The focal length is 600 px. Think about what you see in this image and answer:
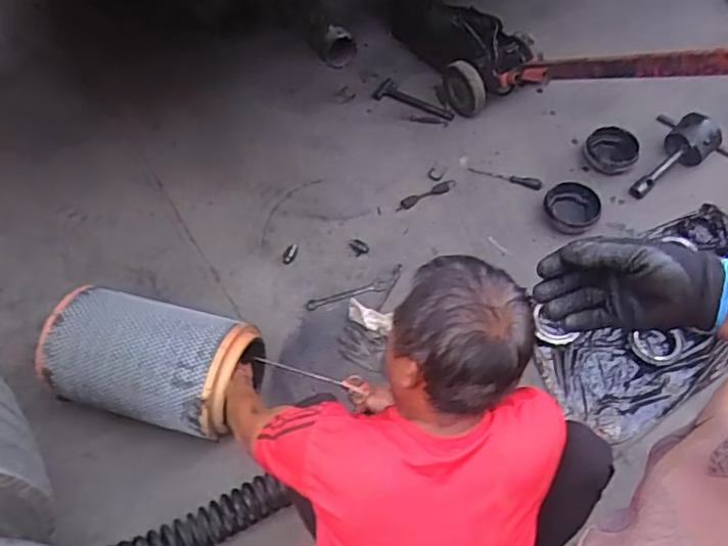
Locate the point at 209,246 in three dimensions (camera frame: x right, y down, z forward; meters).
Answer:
(-0.448, -0.076, 1.769)

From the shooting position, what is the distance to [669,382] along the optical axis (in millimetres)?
1461

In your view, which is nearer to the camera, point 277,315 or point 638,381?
point 638,381

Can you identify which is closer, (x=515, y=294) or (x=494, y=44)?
(x=515, y=294)

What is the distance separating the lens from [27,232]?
70.71 inches

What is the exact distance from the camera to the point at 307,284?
5.575 ft

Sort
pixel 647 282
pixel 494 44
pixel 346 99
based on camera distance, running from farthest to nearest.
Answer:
pixel 346 99, pixel 494 44, pixel 647 282

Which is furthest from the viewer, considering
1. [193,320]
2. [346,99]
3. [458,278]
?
[346,99]

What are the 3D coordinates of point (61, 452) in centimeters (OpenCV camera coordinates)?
(-70.9, 42.3, 145.7)

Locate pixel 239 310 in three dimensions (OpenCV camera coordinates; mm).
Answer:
(-339, 102, 1665)

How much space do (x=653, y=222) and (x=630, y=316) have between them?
4.321 ft

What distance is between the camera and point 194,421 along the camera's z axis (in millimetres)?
1310

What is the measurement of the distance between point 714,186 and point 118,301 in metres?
1.68

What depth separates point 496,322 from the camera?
0.75 metres

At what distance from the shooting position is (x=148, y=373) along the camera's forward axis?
1314mm

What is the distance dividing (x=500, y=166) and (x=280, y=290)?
779 millimetres

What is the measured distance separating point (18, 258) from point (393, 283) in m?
1.07

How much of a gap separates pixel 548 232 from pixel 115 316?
1.16m

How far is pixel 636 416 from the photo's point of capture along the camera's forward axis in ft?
4.69

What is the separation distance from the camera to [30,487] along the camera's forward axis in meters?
0.99

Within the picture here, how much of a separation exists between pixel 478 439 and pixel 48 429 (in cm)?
111.0

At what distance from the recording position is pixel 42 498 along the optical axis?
3.364 ft

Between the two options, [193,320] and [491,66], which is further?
[491,66]
